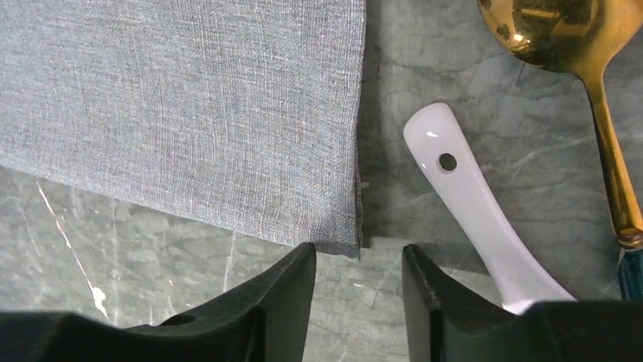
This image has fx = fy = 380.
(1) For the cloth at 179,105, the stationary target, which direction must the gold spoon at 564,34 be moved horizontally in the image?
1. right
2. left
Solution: 2
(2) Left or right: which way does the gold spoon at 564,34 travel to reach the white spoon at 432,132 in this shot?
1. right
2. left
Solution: 2
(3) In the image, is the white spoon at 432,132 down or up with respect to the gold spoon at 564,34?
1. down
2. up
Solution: 1
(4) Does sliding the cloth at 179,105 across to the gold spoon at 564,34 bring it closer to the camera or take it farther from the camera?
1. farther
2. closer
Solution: 2
